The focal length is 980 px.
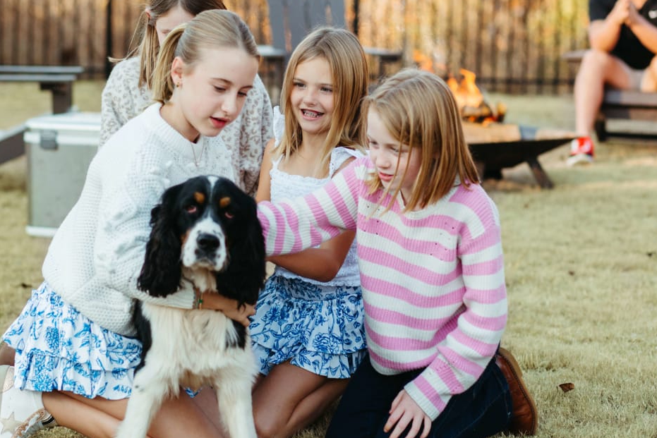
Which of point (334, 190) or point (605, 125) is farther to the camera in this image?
point (605, 125)

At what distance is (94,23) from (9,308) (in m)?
12.4

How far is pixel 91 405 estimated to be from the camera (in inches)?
114

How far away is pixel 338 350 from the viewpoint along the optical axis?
3.27 metres

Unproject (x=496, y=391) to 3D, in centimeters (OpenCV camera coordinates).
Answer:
(52, 54, 309)

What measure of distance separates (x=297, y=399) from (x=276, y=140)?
0.96 metres

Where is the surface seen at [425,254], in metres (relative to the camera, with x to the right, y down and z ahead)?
(0.29, 0.11, 2.95)

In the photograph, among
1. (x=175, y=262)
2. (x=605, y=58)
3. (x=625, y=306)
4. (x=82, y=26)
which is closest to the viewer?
(x=175, y=262)

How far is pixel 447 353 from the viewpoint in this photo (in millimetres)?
2907

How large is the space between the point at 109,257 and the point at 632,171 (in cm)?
637

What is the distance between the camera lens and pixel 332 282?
340 centimetres

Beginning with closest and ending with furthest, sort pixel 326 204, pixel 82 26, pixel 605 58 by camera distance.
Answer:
pixel 326 204 → pixel 605 58 → pixel 82 26

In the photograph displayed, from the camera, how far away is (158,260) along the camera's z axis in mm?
2542

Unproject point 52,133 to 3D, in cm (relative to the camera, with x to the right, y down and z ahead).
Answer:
(-159, -49, 558)

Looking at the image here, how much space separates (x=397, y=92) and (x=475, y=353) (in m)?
0.79

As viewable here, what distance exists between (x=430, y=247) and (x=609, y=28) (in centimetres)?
603

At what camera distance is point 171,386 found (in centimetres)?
274

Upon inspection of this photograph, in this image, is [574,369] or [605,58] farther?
[605,58]

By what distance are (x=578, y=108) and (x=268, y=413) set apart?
611 centimetres

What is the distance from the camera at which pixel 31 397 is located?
114 inches

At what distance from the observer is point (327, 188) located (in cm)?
313

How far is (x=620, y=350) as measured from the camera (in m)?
3.96

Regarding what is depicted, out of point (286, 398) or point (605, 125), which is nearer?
point (286, 398)
